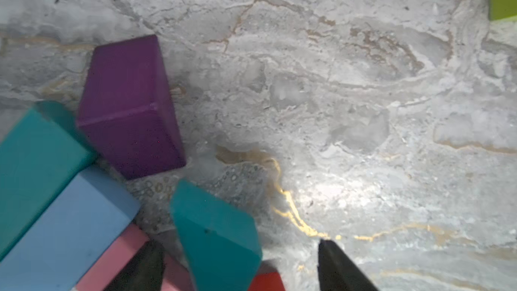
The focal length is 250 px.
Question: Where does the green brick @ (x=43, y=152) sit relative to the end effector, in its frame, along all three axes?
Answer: 0.080 metres left, 0.029 metres up, 0.022 metres forward

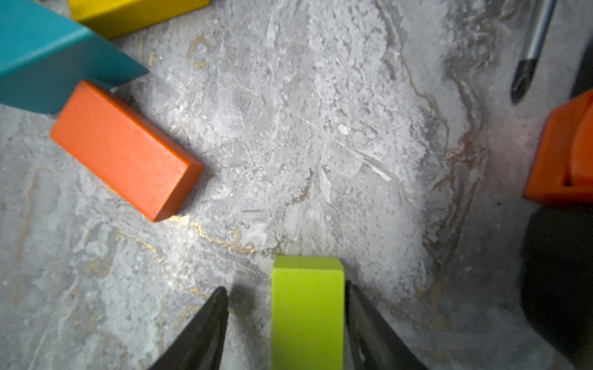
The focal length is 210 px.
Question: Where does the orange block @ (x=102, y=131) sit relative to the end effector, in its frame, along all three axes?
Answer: 0.077 metres left, 0.067 metres up, 0.022 metres forward

